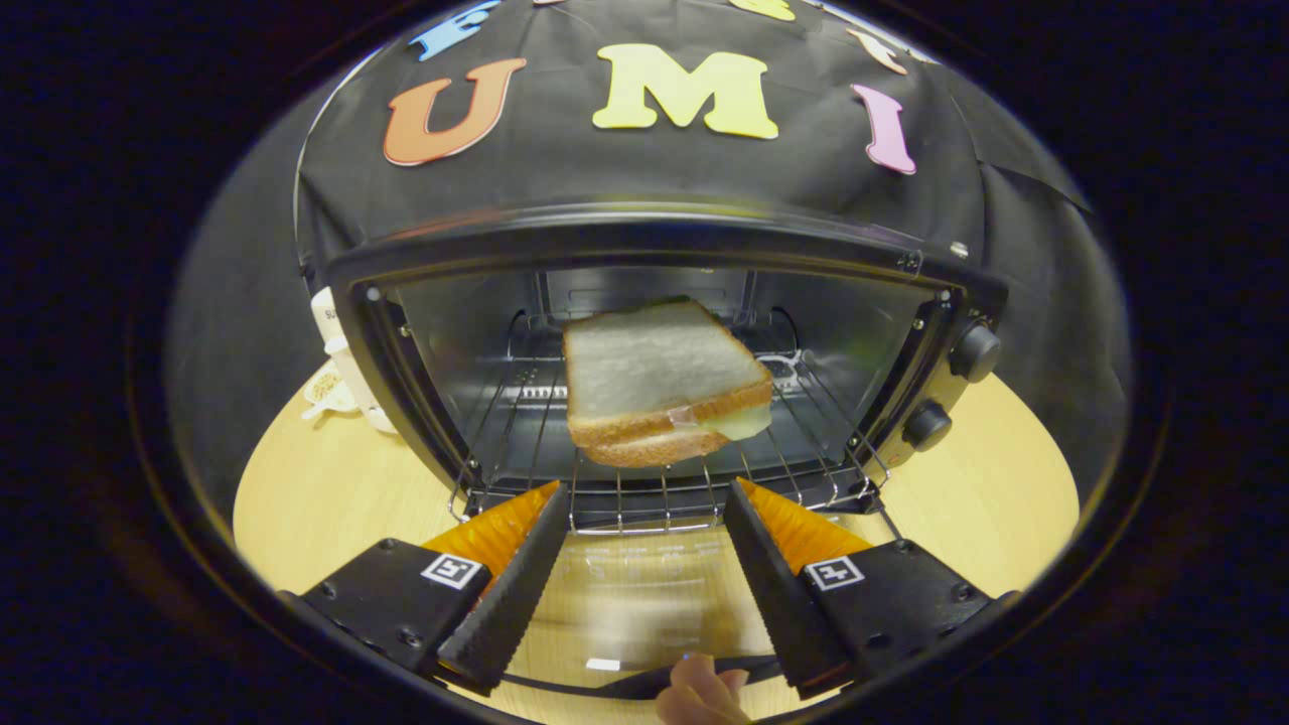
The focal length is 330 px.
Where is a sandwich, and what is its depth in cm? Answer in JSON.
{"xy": [669, 384], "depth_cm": 15.8}
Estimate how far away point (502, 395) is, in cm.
21.7
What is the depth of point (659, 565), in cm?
16.5
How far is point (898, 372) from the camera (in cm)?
14.4
